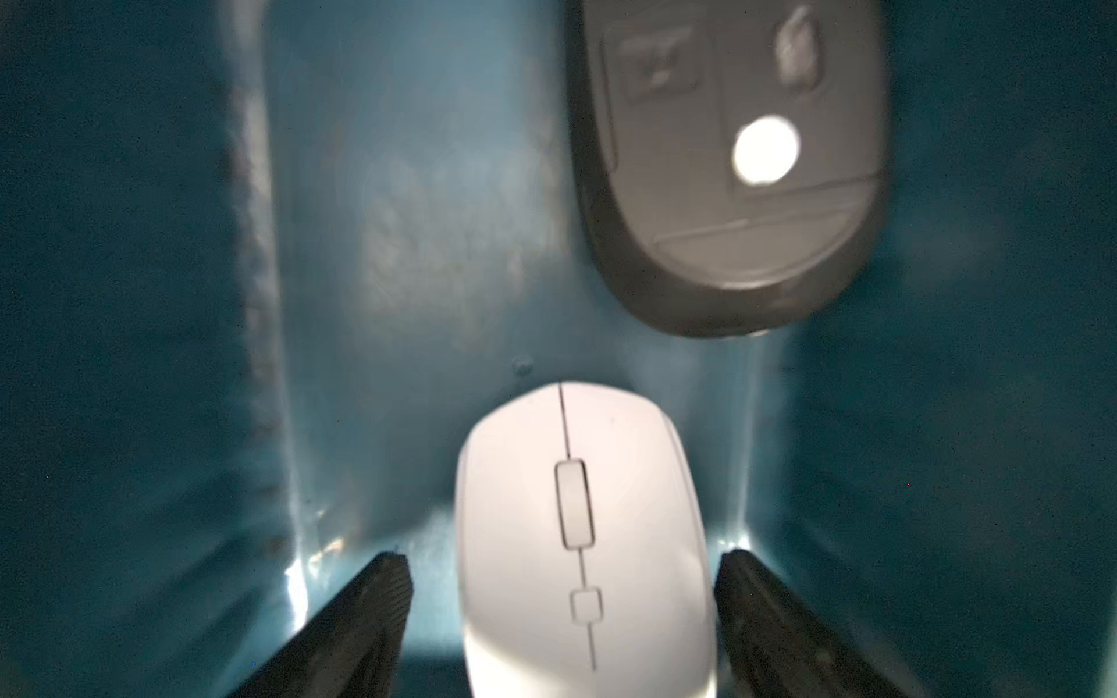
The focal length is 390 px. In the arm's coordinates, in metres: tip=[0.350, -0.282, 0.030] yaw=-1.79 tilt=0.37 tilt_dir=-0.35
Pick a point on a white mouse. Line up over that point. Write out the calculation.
White mouse: at (580, 544)
Where the gripper would land: (558, 569)
Error right in the picture ≈ 0.004 m
Error up in the picture ≈ 0.012 m
Picture right, in the arm's axes = (cos(yaw), sin(yaw)) = (cos(-1.79), sin(-1.79)) = (-0.217, -0.976)
Picture up, in the arm's axes = (-sin(yaw), cos(yaw)) = (0.976, -0.217)
Move = error right · picture right + error up · picture up = 0.004 · (-0.217, -0.976) + 0.012 · (0.976, -0.217) = (0.011, -0.007) m
Goal = tip + move = (0.350, -0.282) + (0.011, -0.007) = (0.361, -0.289) m
Distance to move = √(0.011² + (-0.007)²) = 0.013 m
Lined up to begin with (within 0.02 m)? 0.013 < 0.02, so yes
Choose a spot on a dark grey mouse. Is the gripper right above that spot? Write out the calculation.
Dark grey mouse: at (726, 170)
Where the gripper would land: (558, 569)
Error right in the picture ≈ 0.029 m
Error up in the picture ≈ 0.082 m
Picture right, in the arm's axes = (cos(yaw), sin(yaw)) = (cos(-1.79), sin(-1.79)) = (-0.217, -0.976)
Picture up, in the arm's axes = (-sin(yaw), cos(yaw)) = (0.976, -0.217)
Move = error right · picture right + error up · picture up = 0.029 · (-0.217, -0.976) + 0.082 · (0.976, -0.217) = (0.074, -0.046) m
Goal = tip + move = (0.350, -0.282) + (0.074, -0.046) = (0.424, -0.328) m
Distance to move = √(0.074² + (-0.046)²) = 0.087 m
Lined up (within 0.02 m)? 0.087 ≥ 0.02, so no
